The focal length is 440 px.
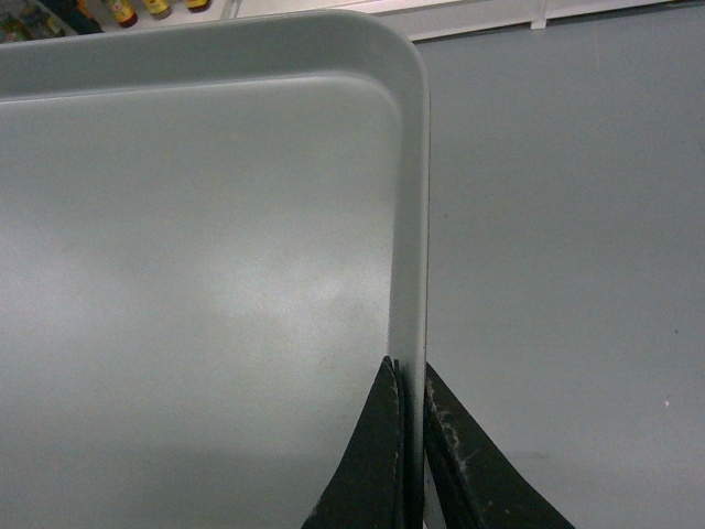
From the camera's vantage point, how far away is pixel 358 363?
0.342ft

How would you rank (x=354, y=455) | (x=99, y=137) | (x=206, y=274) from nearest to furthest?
(x=354, y=455)
(x=206, y=274)
(x=99, y=137)

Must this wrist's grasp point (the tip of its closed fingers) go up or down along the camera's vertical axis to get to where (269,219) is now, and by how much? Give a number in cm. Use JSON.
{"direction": "up", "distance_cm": 3.8}

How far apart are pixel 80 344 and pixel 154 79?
0.299 feet

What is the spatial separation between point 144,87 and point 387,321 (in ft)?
0.39

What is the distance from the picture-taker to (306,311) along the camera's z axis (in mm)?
112

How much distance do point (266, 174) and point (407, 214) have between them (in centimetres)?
4.7

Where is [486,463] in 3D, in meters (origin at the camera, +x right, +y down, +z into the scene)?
(0.019, 0.029, 0.068)

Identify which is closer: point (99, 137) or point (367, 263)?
point (367, 263)

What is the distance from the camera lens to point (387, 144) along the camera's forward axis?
0.13m

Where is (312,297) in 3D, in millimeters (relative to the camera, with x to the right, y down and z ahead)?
(-12, 6, 113)

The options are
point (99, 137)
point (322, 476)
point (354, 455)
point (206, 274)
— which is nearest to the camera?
point (354, 455)

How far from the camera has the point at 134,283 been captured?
122mm

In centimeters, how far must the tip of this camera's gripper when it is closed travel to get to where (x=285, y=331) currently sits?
3.0

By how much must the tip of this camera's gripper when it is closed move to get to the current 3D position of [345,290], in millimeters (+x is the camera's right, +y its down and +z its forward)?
(-13, -19, 11)

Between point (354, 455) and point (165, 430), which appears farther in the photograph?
point (165, 430)

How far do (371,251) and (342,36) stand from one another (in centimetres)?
6.5

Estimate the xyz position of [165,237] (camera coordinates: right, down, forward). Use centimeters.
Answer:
(-5.6, -1.0, 12.7)

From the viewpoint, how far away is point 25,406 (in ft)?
0.37

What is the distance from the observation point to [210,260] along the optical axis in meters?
0.12

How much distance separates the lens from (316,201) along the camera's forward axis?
0.12 m

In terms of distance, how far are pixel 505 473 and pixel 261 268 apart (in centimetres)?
7.8

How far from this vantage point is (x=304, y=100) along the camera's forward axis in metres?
0.14

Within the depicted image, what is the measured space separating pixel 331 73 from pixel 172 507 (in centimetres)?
12.7

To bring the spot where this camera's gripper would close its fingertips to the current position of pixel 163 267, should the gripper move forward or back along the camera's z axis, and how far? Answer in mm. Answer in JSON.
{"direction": "forward", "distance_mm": 22}

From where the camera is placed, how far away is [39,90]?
0.522ft
